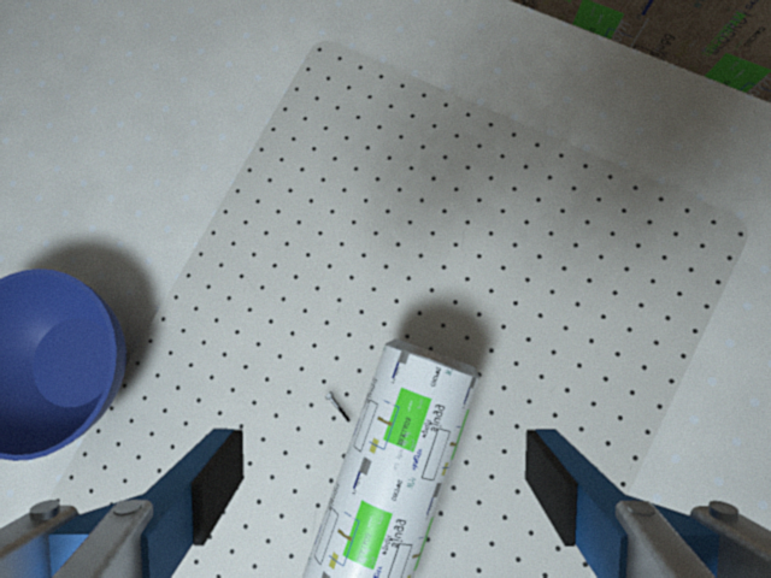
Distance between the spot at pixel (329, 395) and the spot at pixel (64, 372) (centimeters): 17
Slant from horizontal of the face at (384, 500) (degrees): 2
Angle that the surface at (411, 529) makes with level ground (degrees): 40
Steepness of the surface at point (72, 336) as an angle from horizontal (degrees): 0
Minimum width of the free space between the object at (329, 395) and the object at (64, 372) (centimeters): 11
